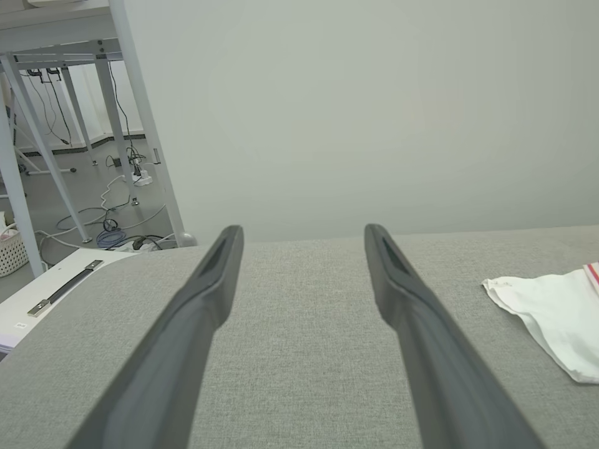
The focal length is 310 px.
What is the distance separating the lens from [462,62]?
20.78 inches

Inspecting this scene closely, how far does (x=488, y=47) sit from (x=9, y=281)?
154.6 cm

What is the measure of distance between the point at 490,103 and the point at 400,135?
170 millimetres

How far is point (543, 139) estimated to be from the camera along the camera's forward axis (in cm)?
59.5

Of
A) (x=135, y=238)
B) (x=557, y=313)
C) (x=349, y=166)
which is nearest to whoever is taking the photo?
(x=557, y=313)

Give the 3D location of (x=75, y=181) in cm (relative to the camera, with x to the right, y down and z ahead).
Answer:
(-152.1, -29.4, 197.9)

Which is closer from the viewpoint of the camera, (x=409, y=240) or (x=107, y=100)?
(x=409, y=240)

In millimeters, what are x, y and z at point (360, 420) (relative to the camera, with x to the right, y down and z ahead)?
(45, 143, 224)

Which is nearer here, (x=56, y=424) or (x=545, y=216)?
(x=56, y=424)

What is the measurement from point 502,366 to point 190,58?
62.7cm

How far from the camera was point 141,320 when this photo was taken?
13.08 inches

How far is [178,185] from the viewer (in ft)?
2.205

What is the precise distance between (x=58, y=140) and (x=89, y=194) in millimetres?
1074

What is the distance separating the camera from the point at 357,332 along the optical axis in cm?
29.0

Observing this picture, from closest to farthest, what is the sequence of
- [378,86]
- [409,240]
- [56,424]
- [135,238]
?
[56,424], [409,240], [378,86], [135,238]

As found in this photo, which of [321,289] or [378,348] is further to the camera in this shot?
[321,289]

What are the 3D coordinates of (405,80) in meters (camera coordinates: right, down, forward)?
(0.192, -0.262, 0.546)

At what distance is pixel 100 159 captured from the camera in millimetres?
2335

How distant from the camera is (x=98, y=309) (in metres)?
0.357

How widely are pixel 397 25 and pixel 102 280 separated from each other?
2.026ft

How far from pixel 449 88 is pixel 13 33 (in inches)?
38.02

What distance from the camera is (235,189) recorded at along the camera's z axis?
671 millimetres

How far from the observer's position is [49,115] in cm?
221.2
